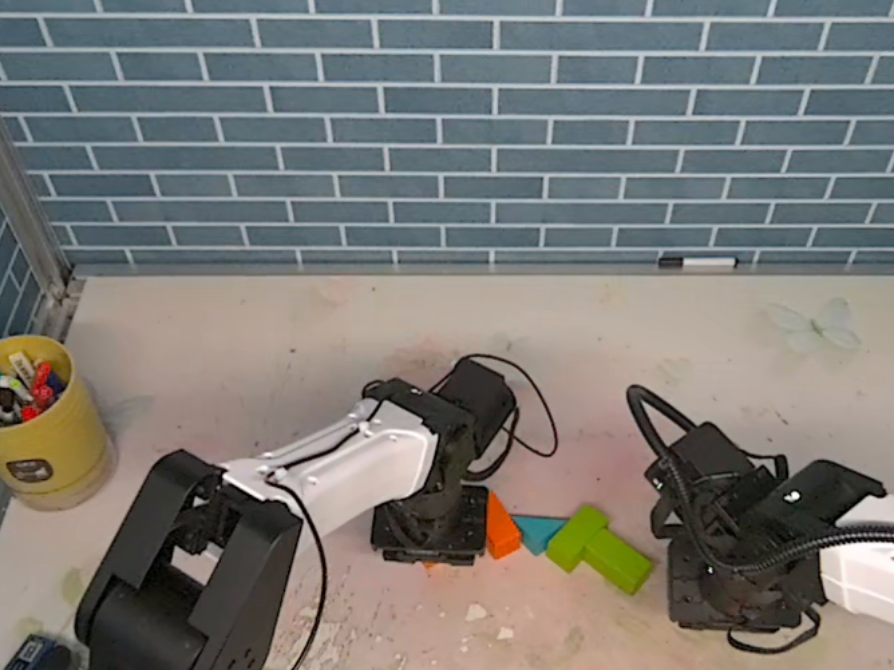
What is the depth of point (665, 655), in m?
0.923
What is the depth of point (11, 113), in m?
1.101
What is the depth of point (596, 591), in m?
0.966
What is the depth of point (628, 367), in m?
1.147
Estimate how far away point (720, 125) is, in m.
1.109
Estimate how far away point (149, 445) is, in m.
1.069
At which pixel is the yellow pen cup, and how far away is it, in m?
(22, 400), 0.982 m
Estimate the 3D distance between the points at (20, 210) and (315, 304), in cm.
36.3
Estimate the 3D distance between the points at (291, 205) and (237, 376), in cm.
22.5
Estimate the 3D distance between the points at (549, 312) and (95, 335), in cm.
54.9
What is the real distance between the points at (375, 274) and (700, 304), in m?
0.412
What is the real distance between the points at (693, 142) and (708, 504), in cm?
57.8
